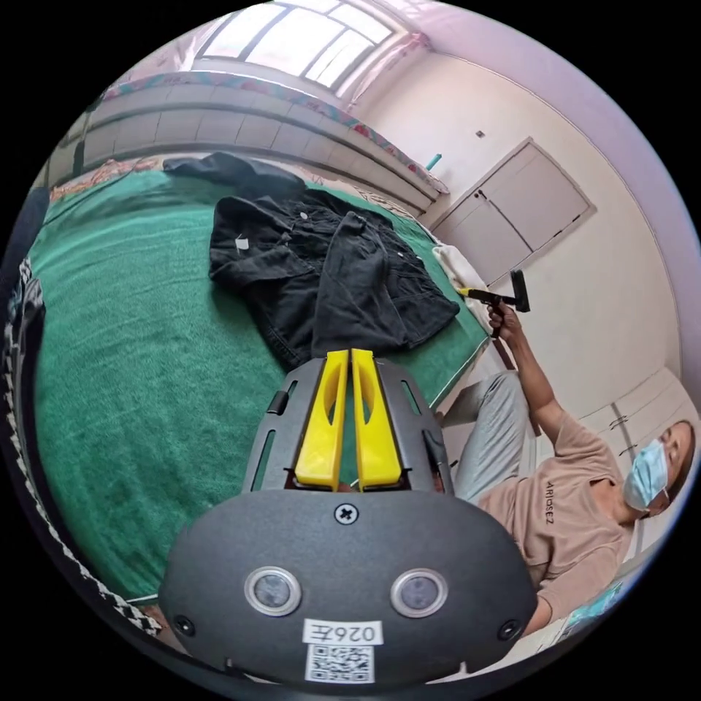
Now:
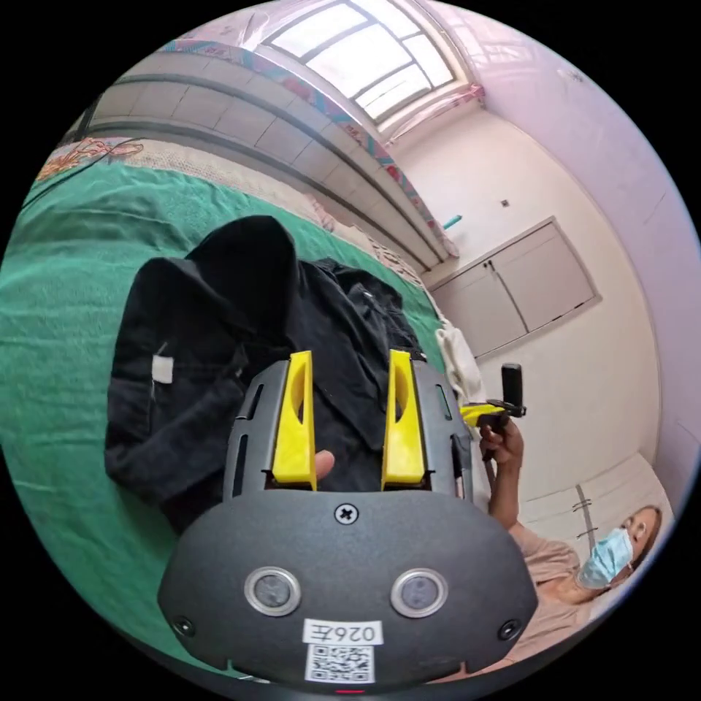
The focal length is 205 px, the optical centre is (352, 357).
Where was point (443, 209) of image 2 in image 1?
[422, 152]
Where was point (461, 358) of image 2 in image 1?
[460, 267]
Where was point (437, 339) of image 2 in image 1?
[434, 255]
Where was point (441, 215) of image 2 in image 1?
[421, 158]
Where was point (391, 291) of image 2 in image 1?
[380, 217]
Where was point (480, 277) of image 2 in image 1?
[475, 208]
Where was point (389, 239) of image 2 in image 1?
[376, 190]
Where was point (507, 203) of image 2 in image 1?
[482, 133]
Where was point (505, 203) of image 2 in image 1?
[480, 134]
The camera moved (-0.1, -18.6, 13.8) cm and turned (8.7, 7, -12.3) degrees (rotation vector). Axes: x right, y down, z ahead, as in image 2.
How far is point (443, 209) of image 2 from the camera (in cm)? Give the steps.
Match in image 1: (422, 152)
Lens distortion: too large to triangulate
Depth by eye: about 203.8 cm
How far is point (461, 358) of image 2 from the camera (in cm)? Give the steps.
Match in image 1: (460, 267)
Lens distortion: too large to triangulate
Depth by eye: about 79.2 cm
